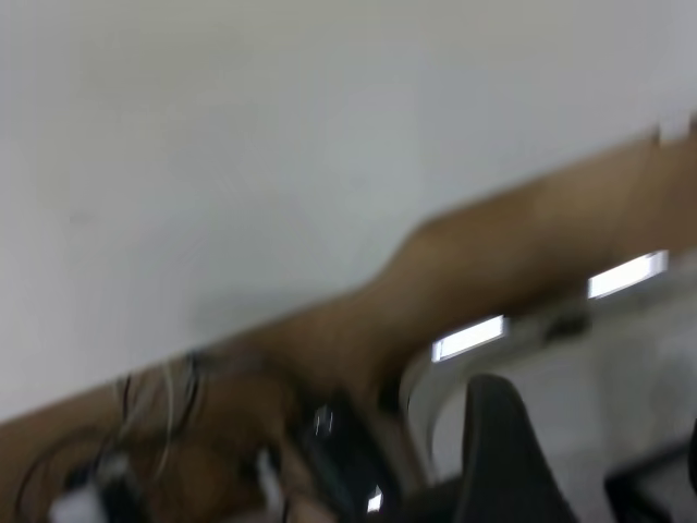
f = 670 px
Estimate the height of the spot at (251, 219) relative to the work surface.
around 0.0 centimeters
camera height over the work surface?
around 44.1 centimeters
